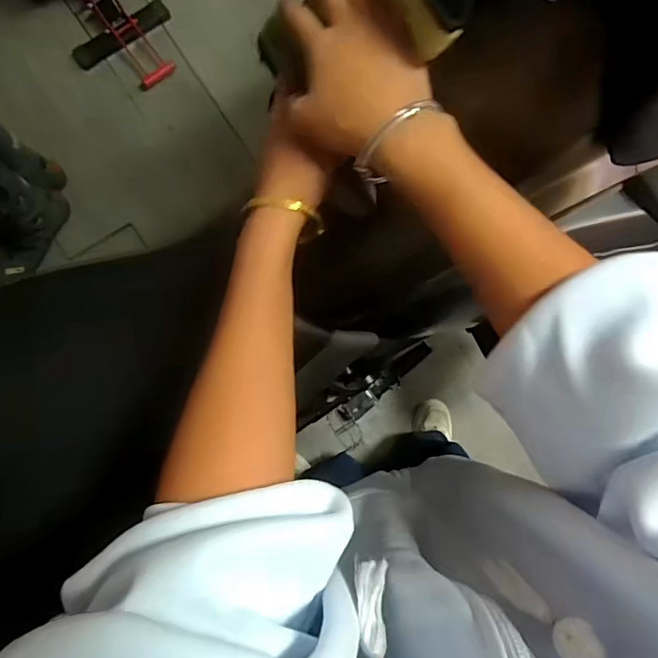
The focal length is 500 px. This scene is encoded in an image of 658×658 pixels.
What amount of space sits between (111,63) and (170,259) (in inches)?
44.26

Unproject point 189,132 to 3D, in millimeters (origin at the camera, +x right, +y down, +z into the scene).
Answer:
(-416, -597, 1514)

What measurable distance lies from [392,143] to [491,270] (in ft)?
0.297

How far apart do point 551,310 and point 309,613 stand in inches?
7.74

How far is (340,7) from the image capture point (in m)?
0.323

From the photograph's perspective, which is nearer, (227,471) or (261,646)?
(261,646)

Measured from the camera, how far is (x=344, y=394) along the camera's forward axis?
861 millimetres

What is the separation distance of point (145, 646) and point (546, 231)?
0.265 m

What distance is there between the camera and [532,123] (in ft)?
1.379

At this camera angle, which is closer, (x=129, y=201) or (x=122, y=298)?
(x=122, y=298)

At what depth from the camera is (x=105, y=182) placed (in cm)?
144.7

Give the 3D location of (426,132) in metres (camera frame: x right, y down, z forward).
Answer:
(0.055, -0.111, 0.276)

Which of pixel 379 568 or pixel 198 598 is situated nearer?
pixel 198 598

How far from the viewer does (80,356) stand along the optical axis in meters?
0.542

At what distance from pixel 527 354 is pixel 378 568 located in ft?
0.503

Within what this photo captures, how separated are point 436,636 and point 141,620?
5.70 inches

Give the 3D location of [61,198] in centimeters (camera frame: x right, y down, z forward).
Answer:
(-68.7, -34.0, 131.3)

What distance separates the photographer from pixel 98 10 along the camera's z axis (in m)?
1.405

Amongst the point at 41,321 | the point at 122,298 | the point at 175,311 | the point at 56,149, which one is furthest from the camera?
the point at 56,149

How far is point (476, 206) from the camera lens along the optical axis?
269 mm

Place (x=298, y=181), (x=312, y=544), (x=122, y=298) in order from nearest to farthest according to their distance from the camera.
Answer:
(x=312, y=544)
(x=298, y=181)
(x=122, y=298)

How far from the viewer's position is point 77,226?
4.595 feet

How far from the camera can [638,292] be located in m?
0.234
